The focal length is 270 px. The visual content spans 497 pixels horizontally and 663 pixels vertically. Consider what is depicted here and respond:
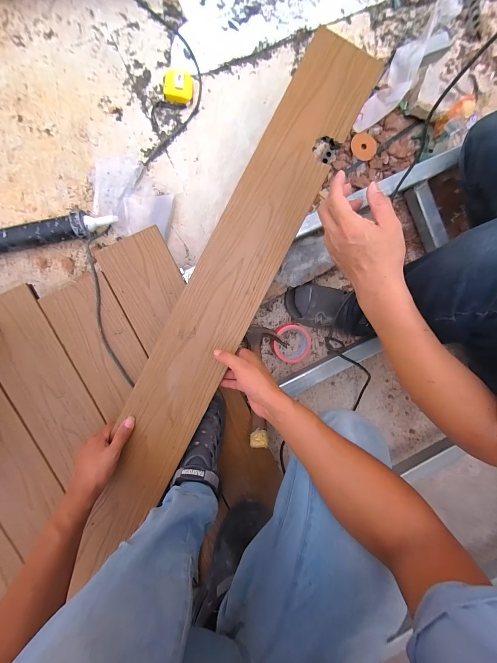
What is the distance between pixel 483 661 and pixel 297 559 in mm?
228

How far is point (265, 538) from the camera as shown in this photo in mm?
477

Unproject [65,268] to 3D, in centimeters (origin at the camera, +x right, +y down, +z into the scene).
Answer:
(-44.5, -15.4, 65.4)

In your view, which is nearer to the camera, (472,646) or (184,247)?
(472,646)

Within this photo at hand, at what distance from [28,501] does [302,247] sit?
0.818 metres

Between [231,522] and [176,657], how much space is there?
0.379 metres

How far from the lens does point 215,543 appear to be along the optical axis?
596 millimetres

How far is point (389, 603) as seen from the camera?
327 millimetres

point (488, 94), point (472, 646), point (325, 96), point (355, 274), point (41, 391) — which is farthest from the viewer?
point (488, 94)

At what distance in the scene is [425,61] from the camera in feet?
2.233

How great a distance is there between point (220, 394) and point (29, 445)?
405 mm

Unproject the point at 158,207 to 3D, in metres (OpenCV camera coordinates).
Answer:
(-0.217, -0.301, 0.654)

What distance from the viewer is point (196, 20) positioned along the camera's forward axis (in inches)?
25.55

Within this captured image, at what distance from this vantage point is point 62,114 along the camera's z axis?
63.6cm

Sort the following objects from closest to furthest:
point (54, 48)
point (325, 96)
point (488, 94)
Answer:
point (325, 96) < point (54, 48) < point (488, 94)

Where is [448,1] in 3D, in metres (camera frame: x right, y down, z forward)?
(0.510, -0.841, 0.687)

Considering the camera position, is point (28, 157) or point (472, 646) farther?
point (28, 157)

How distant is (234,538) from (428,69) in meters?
1.177

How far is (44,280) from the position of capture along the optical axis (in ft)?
2.143

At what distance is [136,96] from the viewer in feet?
2.132

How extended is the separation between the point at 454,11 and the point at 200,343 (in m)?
1.072

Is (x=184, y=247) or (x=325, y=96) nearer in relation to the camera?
(x=325, y=96)

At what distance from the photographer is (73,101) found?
634 millimetres
